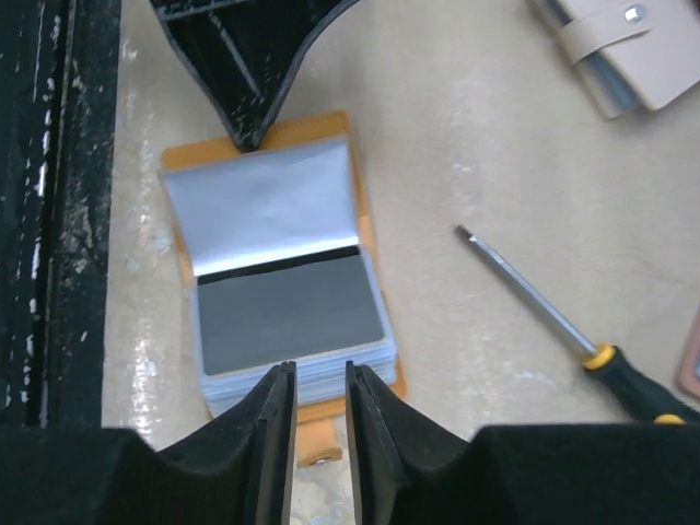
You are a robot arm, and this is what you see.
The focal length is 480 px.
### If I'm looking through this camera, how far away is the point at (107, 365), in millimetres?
around 243 mm

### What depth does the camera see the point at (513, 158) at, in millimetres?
around 286 mm

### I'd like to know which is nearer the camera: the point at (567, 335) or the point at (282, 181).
the point at (282, 181)

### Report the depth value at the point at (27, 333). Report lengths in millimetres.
around 238 mm

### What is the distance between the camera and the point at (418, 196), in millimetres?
around 276 mm

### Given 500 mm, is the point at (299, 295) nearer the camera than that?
yep

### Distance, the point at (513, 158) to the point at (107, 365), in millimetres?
around 256 mm

